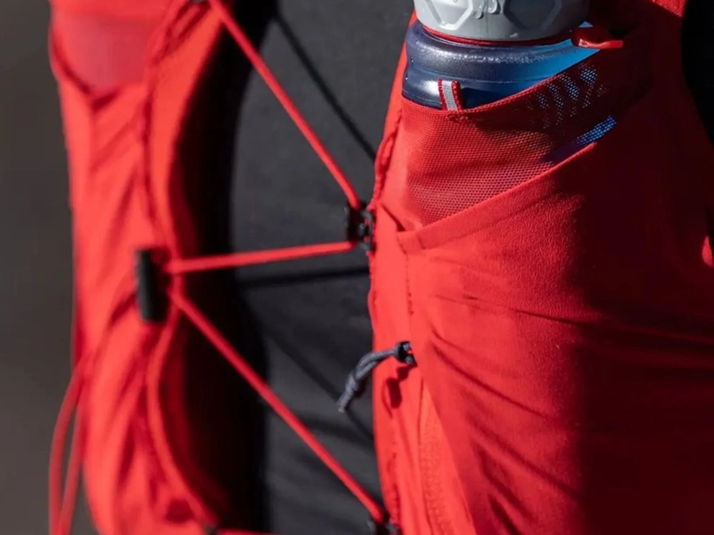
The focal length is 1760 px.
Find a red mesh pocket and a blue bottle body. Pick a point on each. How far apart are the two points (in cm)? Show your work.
Red mesh pocket: pixel (502, 137), depth: about 51.2 cm
Blue bottle body: pixel (480, 68), depth: about 50.7 cm
Offset across the image: about 2.1 cm
Depth offset = 51.2 - 50.7 = 0.5 cm
Total distance = sqrt(offset across the image^2 + depth offset^2) = sqrt(2.1^2 + 0.5^2) = 2.2 cm
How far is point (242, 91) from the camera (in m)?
0.675
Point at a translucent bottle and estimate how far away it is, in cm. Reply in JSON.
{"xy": [495, 1], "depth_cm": 50.3}
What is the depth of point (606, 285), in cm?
52.1
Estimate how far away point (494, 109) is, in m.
0.503
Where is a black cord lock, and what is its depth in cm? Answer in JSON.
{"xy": [150, 286], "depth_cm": 68.1}
